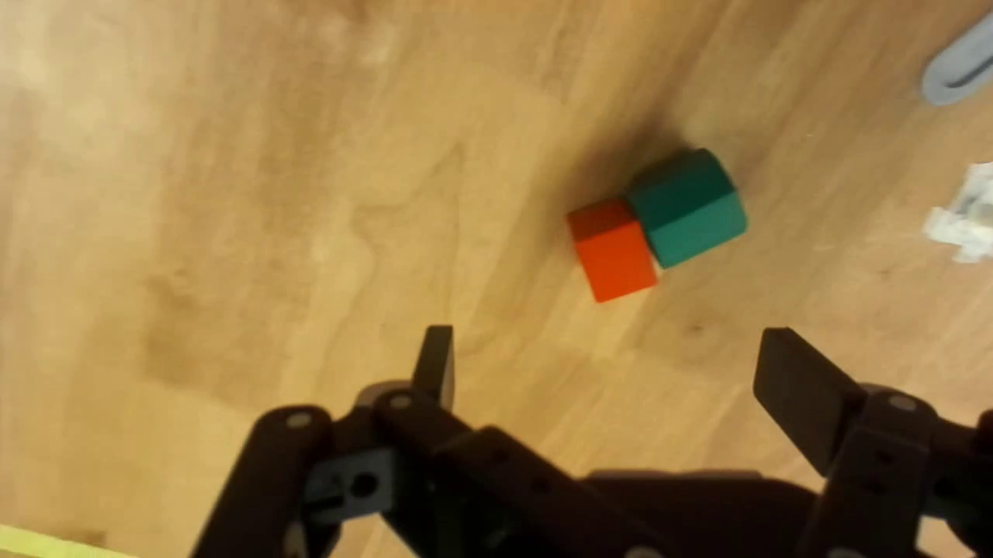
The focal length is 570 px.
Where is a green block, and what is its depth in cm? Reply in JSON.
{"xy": [684, 200], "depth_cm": 22.7}
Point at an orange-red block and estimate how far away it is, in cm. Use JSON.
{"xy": [608, 237], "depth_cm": 23.2}
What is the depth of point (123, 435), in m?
0.32
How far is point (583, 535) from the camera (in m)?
0.07
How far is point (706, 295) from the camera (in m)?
0.28
